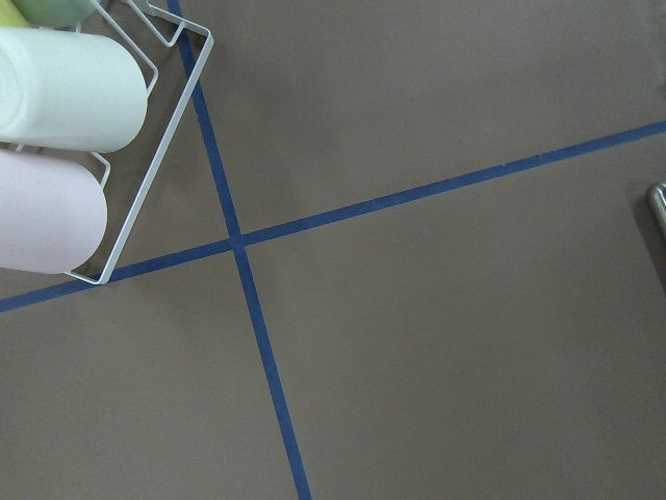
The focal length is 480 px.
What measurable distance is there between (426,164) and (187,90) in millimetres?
208

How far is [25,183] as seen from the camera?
0.828 ft

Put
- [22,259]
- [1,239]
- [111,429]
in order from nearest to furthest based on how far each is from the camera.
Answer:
1. [1,239]
2. [22,259]
3. [111,429]

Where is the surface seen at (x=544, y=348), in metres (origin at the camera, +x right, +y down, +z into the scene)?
(0.175, 0.079, 0.401)

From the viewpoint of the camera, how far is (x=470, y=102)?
0.413 m

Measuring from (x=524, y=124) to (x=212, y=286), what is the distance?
0.972 ft

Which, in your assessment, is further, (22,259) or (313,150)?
(313,150)

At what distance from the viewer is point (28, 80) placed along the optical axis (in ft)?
0.789

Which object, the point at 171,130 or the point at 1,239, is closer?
the point at 1,239

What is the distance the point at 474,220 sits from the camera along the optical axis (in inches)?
16.00

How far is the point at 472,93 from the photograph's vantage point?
0.414 m

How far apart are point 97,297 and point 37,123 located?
6.95 inches

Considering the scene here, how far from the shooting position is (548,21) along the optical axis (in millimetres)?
422

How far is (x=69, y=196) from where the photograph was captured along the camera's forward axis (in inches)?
11.05

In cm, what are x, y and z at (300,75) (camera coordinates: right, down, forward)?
(-2.8, -15.0, 40.9)

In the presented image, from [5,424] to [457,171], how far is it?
1.367 feet

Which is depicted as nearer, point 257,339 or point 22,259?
point 22,259

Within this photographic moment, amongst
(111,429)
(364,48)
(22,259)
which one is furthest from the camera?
(364,48)

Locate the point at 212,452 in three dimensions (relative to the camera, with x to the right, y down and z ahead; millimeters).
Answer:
(-96, 158, 384)

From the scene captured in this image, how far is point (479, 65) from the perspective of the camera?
41.6 cm

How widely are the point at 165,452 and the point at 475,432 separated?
0.814ft

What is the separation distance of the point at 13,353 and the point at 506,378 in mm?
397

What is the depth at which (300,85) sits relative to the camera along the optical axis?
1.339 ft
